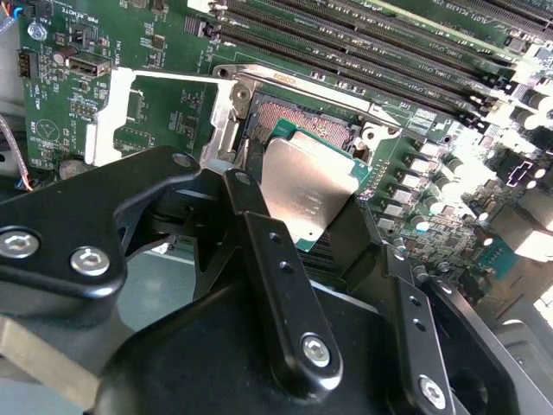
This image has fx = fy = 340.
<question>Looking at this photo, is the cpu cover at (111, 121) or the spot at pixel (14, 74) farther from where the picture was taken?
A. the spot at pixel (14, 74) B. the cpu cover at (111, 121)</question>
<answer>A</answer>
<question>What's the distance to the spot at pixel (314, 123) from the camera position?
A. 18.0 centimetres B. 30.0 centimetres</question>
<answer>A</answer>
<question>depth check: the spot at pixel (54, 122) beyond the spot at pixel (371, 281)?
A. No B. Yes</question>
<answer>B</answer>
